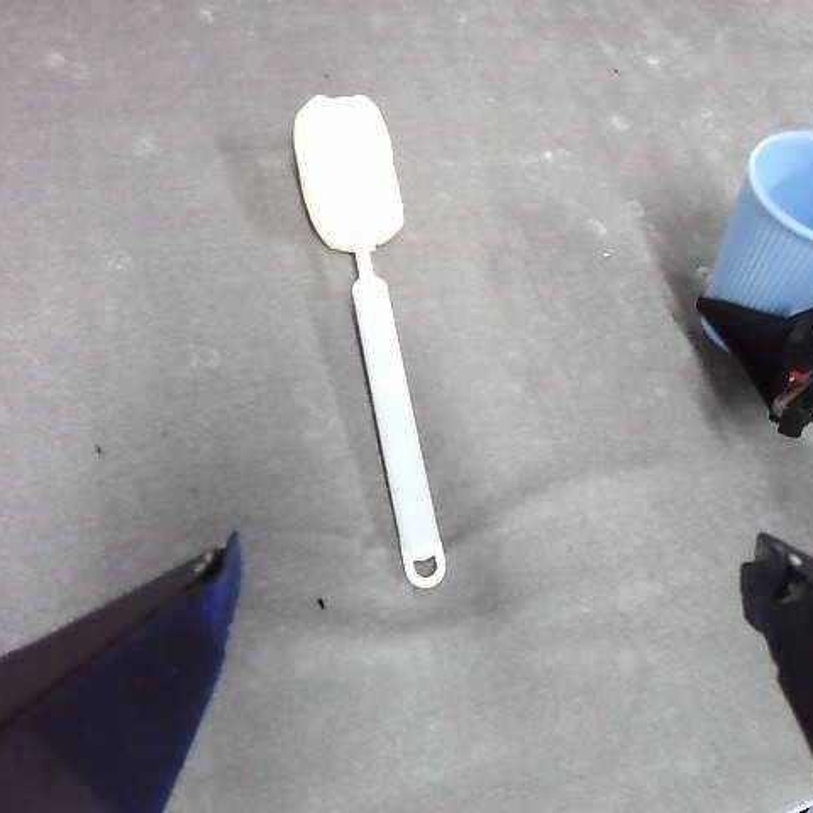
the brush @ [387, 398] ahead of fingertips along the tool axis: 0.245 meters
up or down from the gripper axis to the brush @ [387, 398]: down
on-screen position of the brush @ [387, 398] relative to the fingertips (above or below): above
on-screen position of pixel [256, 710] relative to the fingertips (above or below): below
